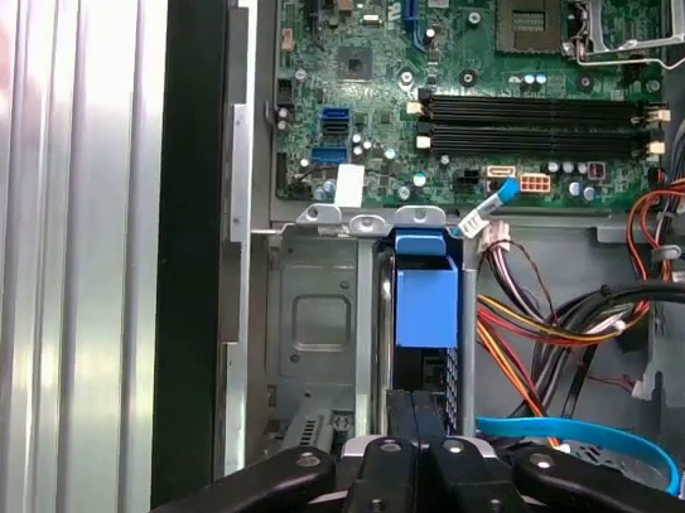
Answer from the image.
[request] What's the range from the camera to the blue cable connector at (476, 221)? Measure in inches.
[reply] 10.6
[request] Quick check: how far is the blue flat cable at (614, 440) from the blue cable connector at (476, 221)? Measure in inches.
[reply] 4.8
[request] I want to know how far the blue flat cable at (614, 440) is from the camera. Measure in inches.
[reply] 7.5
